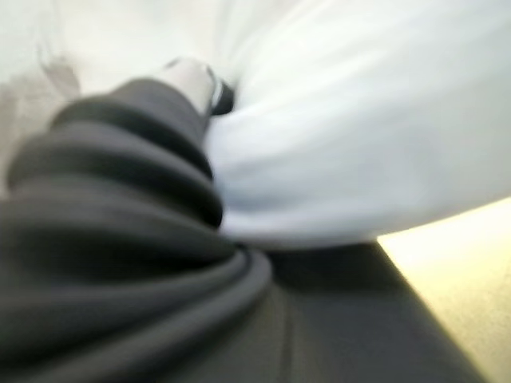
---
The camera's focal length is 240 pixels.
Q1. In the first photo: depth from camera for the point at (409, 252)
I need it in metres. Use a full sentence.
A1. The picture puts the point at (409, 252) at a depth of 0.456 m.

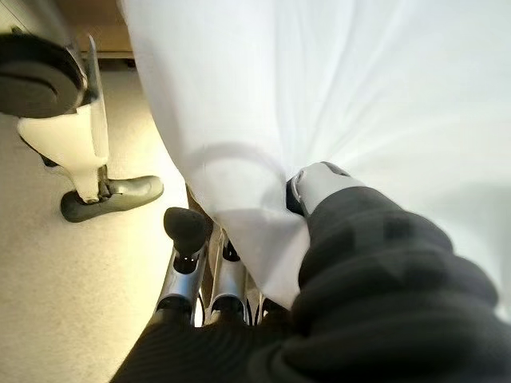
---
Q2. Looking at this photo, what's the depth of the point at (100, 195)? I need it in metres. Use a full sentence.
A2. Along the camera's viewing axis, the point at (100, 195) is 0.472 m out.

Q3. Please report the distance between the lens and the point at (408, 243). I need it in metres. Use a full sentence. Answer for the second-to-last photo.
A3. From the look of it, the point at (408, 243) is 0.458 m from the camera.

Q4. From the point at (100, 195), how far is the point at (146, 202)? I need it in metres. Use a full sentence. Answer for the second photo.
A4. The estimated distance from the point at (146, 202) to the point at (100, 195) is 0.082 m.

